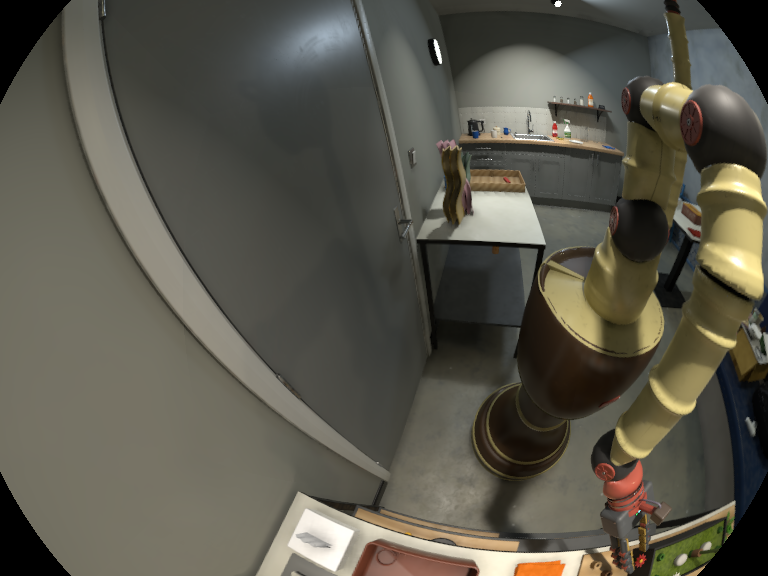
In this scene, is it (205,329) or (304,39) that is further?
(304,39)

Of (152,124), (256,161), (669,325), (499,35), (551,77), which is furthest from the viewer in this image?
(551,77)

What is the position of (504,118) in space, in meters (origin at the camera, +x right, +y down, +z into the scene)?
(1.650, -2.321, 2.706)

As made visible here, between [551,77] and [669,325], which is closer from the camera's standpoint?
[669,325]

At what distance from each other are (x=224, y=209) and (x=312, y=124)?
0.290 metres

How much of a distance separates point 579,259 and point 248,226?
75.5 centimetres

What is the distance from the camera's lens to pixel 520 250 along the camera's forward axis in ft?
7.499

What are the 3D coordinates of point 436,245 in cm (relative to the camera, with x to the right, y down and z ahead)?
(34.6, -28.0, 165.1)

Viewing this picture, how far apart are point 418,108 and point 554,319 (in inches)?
50.03

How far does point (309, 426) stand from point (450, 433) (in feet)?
3.357

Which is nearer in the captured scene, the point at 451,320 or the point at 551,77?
the point at 451,320

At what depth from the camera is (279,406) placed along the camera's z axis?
0.420m

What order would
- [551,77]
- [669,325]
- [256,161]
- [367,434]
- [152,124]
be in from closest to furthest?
[152,124], [256,161], [367,434], [669,325], [551,77]

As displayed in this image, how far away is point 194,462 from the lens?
24.8cm

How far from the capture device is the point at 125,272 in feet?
0.605

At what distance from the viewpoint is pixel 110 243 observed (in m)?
0.162

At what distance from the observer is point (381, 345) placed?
903 mm

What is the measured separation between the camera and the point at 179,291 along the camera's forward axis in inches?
9.73

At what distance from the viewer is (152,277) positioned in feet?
0.692

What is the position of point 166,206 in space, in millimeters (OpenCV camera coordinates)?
(-271, -102, 227)

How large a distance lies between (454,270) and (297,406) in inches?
60.75

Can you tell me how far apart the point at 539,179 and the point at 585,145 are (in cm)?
80.6

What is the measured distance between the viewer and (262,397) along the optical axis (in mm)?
382
